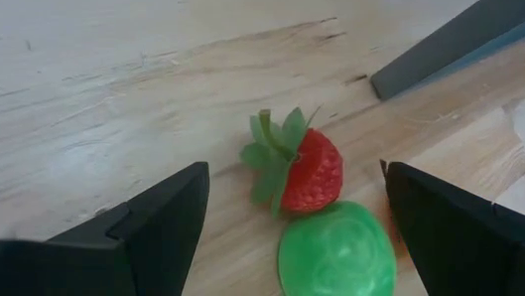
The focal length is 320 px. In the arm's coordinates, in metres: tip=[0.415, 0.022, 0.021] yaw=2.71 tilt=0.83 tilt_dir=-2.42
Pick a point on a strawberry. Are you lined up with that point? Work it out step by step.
Strawberry: pixel (309, 169)
Where the gripper would land if lowered straight down: (300, 178)
Gap right in the image ≈ 0.003 m
Gap up in the image ≈ 0.003 m
Image right, in the arm's axes = (cos(yaw), sin(yaw)) = (cos(2.71), sin(2.71)) = (-0.908, 0.418)
Image up, in the arm's axes = (-sin(yaw), cos(yaw)) = (-0.418, -0.908)
Move = gap right × image right + gap up × image up = 0.003 × (-0.908, 0.418) + 0.003 × (-0.418, -0.908) = (-0.004, -0.001) m
Target = tip + move = (0.415, 0.022) + (-0.004, -0.001) = (0.411, 0.021) m
Distance to move = √((-0.004)² + (-0.001)²) = 0.004 m
Lined up (within 0.02 m)? 0.004 < 0.02, so yes
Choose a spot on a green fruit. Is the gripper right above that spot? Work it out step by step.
Green fruit: pixel (337, 255)
Where the gripper would land if lowered straight down: (300, 178)
Gap right in the image ≈ 0.017 m
Gap up in the image ≈ -0.024 m
Image right, in the arm's axes = (cos(yaw), sin(yaw)) = (cos(2.71), sin(2.71)) = (-0.908, 0.418)
Image up, in the arm's axes = (-sin(yaw), cos(yaw)) = (-0.418, -0.908)
Move = gap right × image right + gap up × image up = 0.017 × (-0.908, 0.418) + (-0.024) × (-0.418, -0.908) = (-0.005, 0.029) m
Target = tip + move = (0.415, 0.022) + (-0.005, 0.029) = (0.410, 0.051) m
Distance to move = √((-0.005)² + 0.029²) = 0.029 m
Lined up (within 0.02 m)? 0.029 ≥ 0.02, so no
